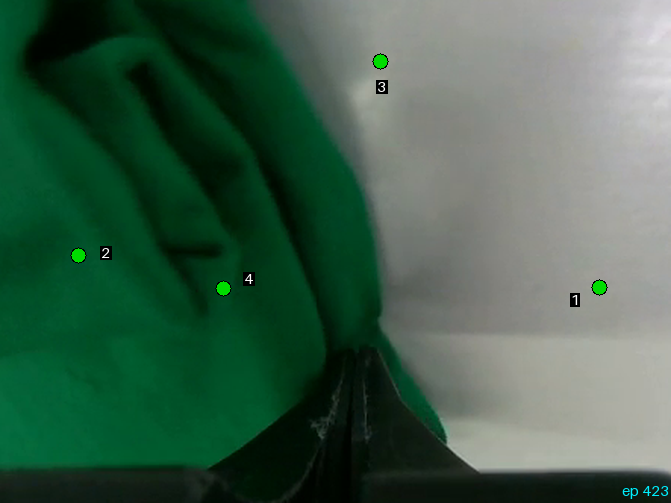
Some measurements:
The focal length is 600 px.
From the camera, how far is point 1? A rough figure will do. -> Approximately 13 centimetres.
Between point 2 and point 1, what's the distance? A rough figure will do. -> Around 11 centimetres, point to point.
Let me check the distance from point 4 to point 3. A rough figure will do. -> About 5 centimetres, straight-line.
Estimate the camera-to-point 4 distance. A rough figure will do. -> Roughly 12 centimetres.
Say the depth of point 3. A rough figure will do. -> I'd say 11 centimetres.
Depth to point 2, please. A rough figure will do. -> Looks like 11 centimetres.
